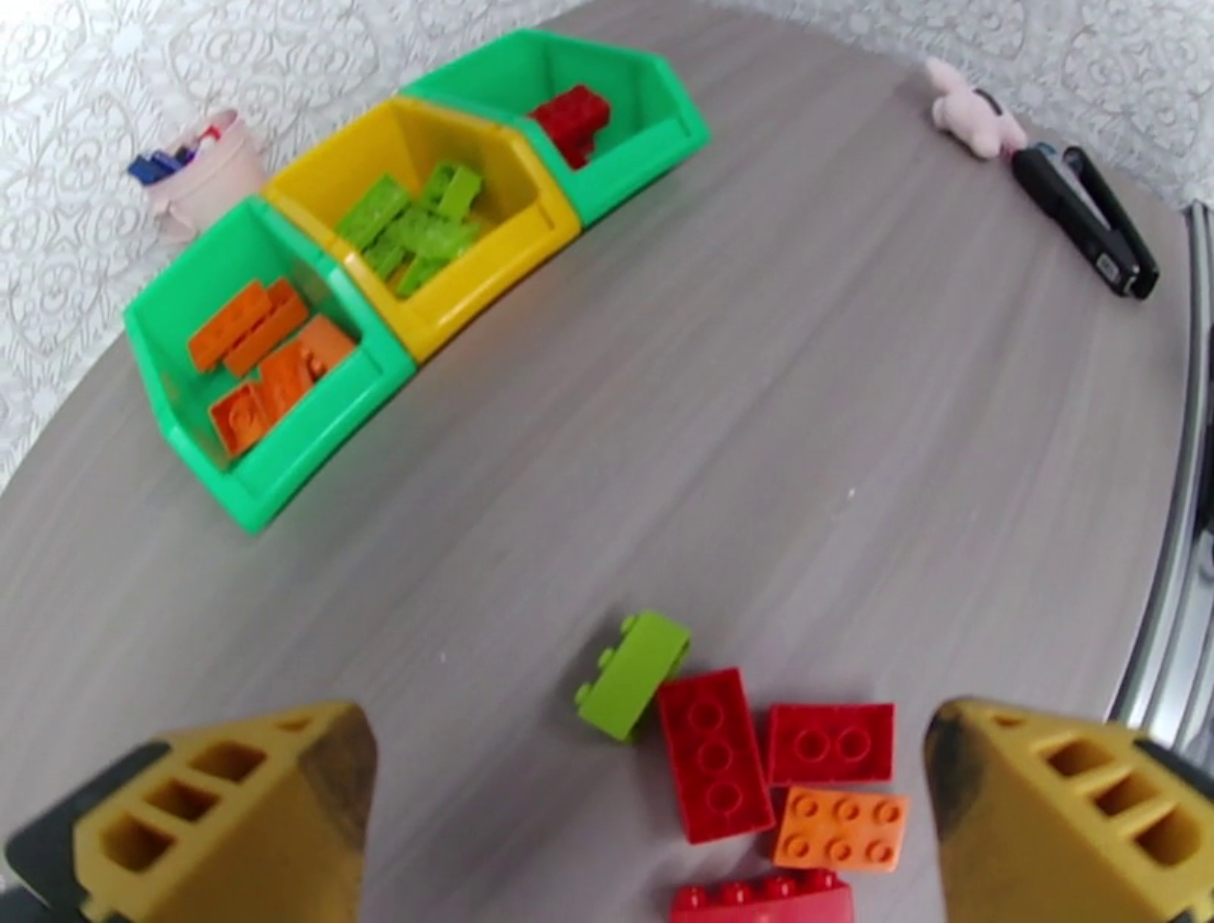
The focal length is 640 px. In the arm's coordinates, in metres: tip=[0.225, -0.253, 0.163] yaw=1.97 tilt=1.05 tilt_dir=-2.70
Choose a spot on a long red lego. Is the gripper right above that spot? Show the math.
Long red lego: at (723, 793)
Spot straight below the gripper: (665, 781)
Gap right in the picture ≈ 0.020 m
Gap up in the picture ≈ -0.006 m
Picture right, in the arm's axes = (cos(yaw), sin(yaw)) = (cos(1.97), sin(1.97)) = (-0.389, 0.921)
Picture up, in the arm's axes = (-sin(yaw), cos(yaw)) = (-0.921, -0.389)
Move = gap right × picture right + gap up × picture up = 0.020 × (-0.389, 0.921) + (-0.006) × (-0.921, -0.389) = (-0.002, 0.021) m
Goal = tip + move = (0.225, -0.253) + (-0.002, 0.021) = (0.223, -0.232) m
Length of the move = √((-0.002)² + 0.021²) = 0.021 m
Lined up (within 0.02 m)? 0.021 ≥ 0.02, so no
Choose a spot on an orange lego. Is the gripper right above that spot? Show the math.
Orange lego: at (841, 831)
Spot straight below the gripper: (665, 781)
Gap right in the picture ≈ 0.064 m
Gap up in the picture ≈ -0.026 m
Picture right, in the arm's axes = (cos(yaw), sin(yaw)) = (cos(1.97), sin(1.97)) = (-0.389, 0.921)
Picture up, in the arm's axes = (-sin(yaw), cos(yaw)) = (-0.921, -0.389)
Move = gap right × picture right + gap up × picture up = 0.064 × (-0.389, 0.921) + (-0.026) × (-0.921, -0.389) = (-0.001, 0.069) m
Goal = tip + move = (0.225, -0.253) + (-0.001, 0.069) = (0.224, -0.184) m
Length of the move = √((-0.001)² + 0.069²) = 0.069 m
Lined up (within 0.02 m)? 0.069 ≥ 0.02, so no
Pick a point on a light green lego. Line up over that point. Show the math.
Light green lego: at (651, 652)
Spot straight below the gripper: (665, 781)
Gap right in the picture ≈ -0.005 m
Gap up in the picture ≈ 0.047 m
Picture right, in the arm's axes = (cos(yaw), sin(yaw)) = (cos(1.97), sin(1.97)) = (-0.389, 0.921)
Picture up, in the arm's axes = (-sin(yaw), cos(yaw)) = (-0.921, -0.389)
Move = gap right × picture right + gap up × picture up = -0.005 × (-0.389, 0.921) + 0.047 × (-0.921, -0.389) = (-0.041, -0.023) m
Goal = tip + move = (0.225, -0.253) + (-0.041, -0.023) = (0.184, -0.276) m
Length of the move = √((-0.041)² + (-0.023)²) = 0.047 m
Lined up before the move (within 0.02 m)? 0.047 ≥ 0.02, so no
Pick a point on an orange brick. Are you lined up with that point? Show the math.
Orange brick: at (251, 305)
Spot straight below the gripper: (665, 781)
Gap right in the picture ≈ -0.248 m
Gap up in the picture ≈ 0.238 m
Picture right, in the arm's axes = (cos(yaw), sin(yaw)) = (cos(1.97), sin(1.97)) = (-0.389, 0.921)
Picture up, in the arm's axes = (-sin(yaw), cos(yaw)) = (-0.921, -0.389)
Move = gap right × picture right + gap up × picture up = -0.248 × (-0.389, 0.921) + 0.238 × (-0.921, -0.389) = (-0.123, -0.321) m
Goal = tip + move = (0.225, -0.253) + (-0.123, -0.321) = (0.102, -0.574) m
Length of the move = √((-0.123)² + (-0.321)²) = 0.344 m
Lined up (within 0.02 m)? 0.344 ≥ 0.02, so no
